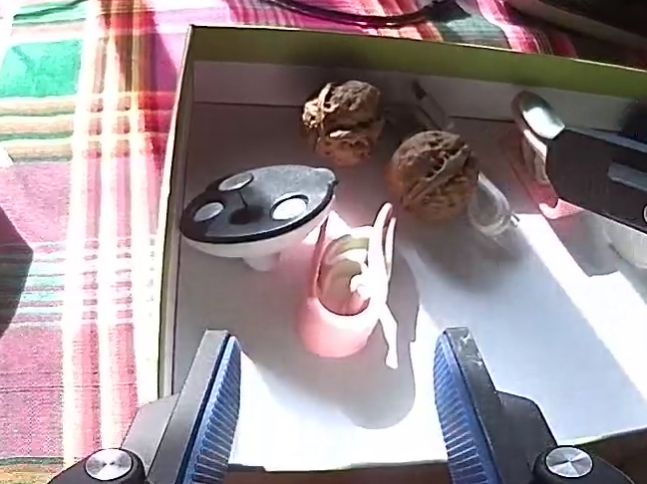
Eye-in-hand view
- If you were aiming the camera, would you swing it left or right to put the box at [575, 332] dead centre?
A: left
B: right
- B
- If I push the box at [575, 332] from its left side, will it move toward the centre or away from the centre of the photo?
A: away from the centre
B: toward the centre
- A
